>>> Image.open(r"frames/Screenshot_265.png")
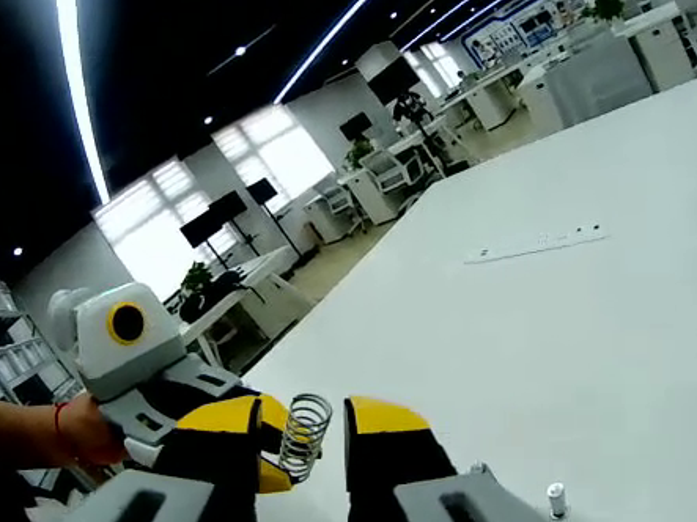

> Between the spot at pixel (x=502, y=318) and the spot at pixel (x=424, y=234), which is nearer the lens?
I'd say the spot at pixel (x=502, y=318).
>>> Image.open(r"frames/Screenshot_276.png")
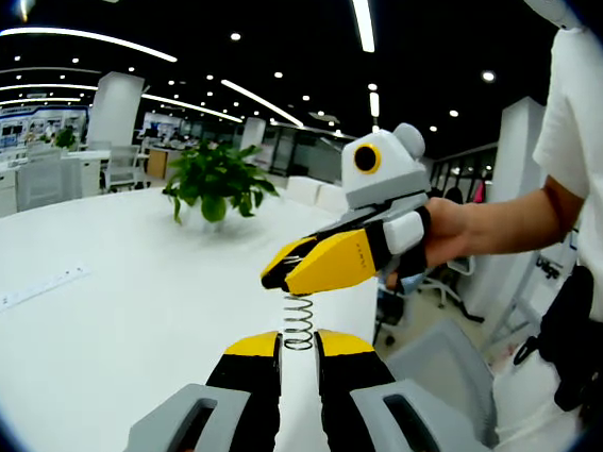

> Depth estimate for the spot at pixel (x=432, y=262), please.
0.20 m from the camera.
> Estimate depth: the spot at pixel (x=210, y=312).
It's about 0.38 m away.
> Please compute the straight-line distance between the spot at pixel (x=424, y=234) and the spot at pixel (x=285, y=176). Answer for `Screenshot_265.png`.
My estimate is 4.74 m.
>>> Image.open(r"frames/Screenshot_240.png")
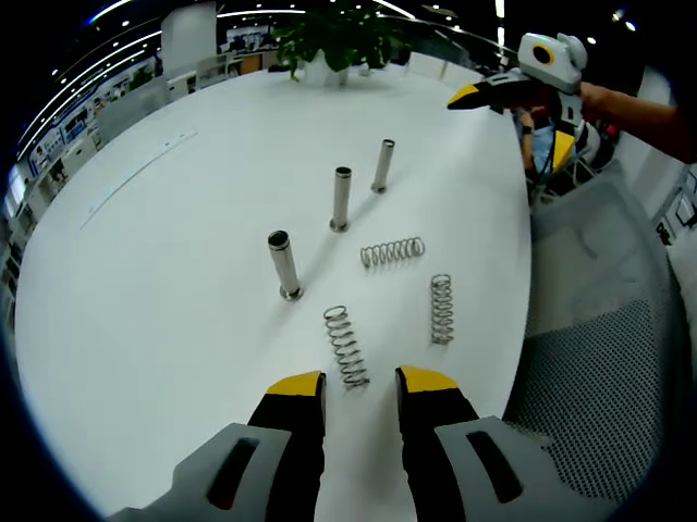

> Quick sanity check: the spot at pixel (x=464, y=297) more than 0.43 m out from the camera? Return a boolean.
False
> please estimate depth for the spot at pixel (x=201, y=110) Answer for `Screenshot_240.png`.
I'd say 0.40 m.
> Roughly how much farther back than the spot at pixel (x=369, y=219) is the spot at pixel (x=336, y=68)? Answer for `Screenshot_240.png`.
I'd say 0.23 m.
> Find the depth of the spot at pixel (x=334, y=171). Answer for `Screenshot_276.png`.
Maybe 5.75 m.
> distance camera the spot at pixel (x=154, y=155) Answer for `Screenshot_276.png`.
Somewhere near 3.65 m.
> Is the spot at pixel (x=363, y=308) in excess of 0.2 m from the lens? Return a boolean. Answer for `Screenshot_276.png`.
True
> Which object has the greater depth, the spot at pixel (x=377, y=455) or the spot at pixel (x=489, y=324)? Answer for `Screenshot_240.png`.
The spot at pixel (x=489, y=324), it's more distant.
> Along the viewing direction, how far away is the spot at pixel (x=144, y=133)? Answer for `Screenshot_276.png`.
It's about 4.65 m away.
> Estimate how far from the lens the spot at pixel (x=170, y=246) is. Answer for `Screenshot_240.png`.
Roughly 0.17 m from the viewpoint.
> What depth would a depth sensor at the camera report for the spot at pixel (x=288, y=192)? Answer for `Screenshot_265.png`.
It's 5.28 m away.
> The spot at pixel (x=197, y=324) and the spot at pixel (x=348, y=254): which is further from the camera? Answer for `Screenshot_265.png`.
The spot at pixel (x=348, y=254) is the farther one.
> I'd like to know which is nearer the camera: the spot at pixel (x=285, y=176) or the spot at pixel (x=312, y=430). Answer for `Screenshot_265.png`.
Going with the spot at pixel (x=312, y=430).
